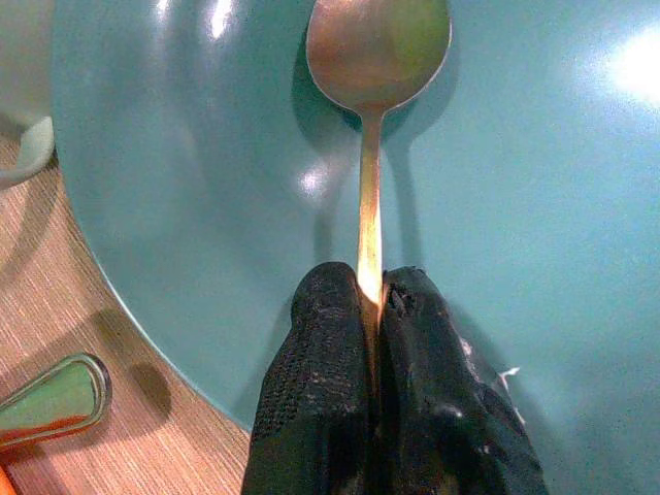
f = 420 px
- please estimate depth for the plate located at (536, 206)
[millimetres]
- 112 millimetres
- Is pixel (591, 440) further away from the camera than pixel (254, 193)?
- no
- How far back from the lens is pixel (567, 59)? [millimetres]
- 111 millimetres
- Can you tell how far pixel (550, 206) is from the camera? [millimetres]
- 111 millimetres
